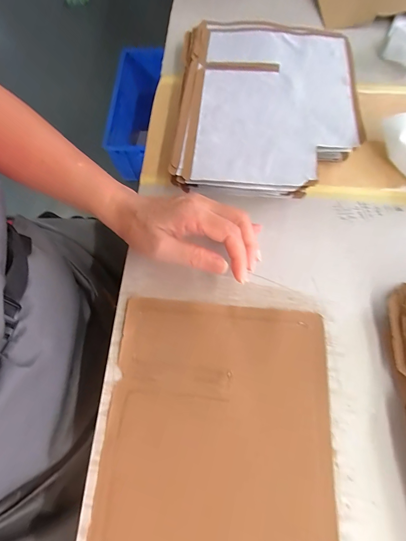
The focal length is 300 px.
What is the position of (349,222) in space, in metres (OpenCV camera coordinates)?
(0.161, -0.052, 0.334)

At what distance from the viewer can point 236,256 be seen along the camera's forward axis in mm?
270

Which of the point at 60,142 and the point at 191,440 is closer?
the point at 191,440

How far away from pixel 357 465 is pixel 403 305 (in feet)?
0.48

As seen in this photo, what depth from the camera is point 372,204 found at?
338 millimetres

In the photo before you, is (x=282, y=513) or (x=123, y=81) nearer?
(x=282, y=513)

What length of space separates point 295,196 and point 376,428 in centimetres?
24.0

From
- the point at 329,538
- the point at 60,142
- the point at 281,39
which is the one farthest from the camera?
the point at 281,39

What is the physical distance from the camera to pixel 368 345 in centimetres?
28.8

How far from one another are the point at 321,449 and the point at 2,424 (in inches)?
10.62

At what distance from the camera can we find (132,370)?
284mm

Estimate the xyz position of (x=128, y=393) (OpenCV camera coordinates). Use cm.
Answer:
(-6.8, 11.2, 27.6)

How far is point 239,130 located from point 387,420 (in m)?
0.32

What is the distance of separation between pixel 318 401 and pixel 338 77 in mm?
357

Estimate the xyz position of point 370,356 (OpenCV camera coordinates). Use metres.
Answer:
(0.157, 0.081, 0.284)

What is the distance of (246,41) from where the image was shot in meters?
0.39

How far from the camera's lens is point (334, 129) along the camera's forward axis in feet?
1.12

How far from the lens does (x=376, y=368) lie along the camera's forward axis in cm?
28.1

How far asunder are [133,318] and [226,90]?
282 mm

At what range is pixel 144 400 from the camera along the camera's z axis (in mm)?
275

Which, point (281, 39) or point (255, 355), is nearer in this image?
point (255, 355)

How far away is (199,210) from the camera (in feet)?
0.87

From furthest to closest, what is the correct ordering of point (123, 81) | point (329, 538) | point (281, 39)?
1. point (123, 81)
2. point (281, 39)
3. point (329, 538)
